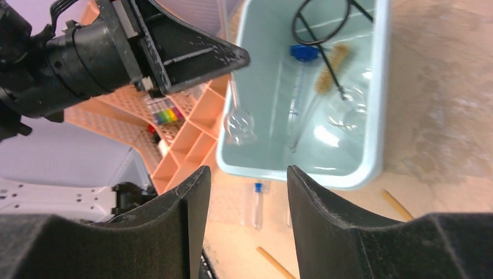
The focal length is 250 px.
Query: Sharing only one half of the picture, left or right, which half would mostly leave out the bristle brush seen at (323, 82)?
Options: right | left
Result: left
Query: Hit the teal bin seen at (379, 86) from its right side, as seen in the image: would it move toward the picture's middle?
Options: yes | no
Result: yes
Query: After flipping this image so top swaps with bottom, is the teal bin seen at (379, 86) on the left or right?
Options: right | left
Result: right
